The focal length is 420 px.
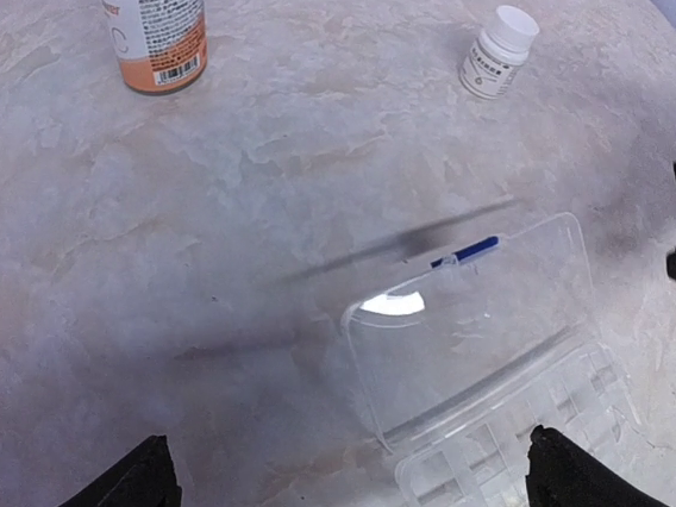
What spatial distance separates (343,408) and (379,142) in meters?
0.139

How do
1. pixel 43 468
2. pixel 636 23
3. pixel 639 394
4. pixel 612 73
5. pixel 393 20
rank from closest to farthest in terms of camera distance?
pixel 43 468 < pixel 639 394 < pixel 393 20 < pixel 612 73 < pixel 636 23

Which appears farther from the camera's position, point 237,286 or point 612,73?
point 612,73

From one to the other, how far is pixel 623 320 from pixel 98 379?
10.92 inches

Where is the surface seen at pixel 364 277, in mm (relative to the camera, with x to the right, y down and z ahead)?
(12, 11, 193)

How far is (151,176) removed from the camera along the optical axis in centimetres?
19.5

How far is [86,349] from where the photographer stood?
159 millimetres

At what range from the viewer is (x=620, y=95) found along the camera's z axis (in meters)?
0.297

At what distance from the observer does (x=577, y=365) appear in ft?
0.631

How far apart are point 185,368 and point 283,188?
3.80 inches

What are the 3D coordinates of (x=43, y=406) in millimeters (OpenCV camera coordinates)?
(-130, 67, 145)

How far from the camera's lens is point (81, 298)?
0.546 ft

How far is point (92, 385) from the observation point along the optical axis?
15.4cm

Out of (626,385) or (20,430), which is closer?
(20,430)

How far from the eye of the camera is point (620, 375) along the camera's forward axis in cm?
19.4

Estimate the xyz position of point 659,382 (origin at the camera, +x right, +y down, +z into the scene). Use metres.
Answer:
(0.197, 0.079, 0.196)

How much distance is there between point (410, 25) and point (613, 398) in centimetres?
27.9

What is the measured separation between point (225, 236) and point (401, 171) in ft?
0.318

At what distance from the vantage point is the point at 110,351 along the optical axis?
6.32 inches

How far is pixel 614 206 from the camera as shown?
24.1 centimetres

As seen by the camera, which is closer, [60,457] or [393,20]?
[60,457]

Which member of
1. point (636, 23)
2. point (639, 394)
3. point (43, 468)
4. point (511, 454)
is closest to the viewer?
point (43, 468)

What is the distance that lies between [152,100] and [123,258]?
0.096 m
